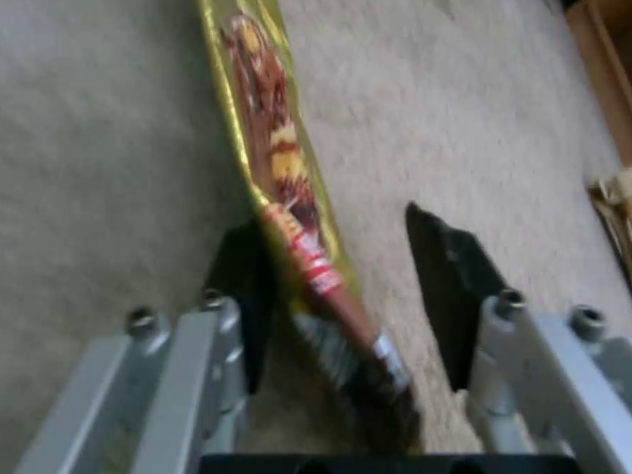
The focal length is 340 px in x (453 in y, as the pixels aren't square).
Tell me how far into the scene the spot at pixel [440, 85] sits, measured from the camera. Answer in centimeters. 21.4 centimeters.
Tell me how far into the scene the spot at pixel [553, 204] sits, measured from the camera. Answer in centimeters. 29.5 centimeters.
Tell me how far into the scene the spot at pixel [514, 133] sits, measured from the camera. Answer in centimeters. 27.6 centimeters.
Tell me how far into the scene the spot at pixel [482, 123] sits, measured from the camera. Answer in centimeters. 23.8 centimeters.
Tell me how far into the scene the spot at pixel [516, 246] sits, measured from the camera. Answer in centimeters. 22.1 centimeters.
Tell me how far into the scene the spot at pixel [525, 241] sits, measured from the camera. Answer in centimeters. 23.1 centimeters.
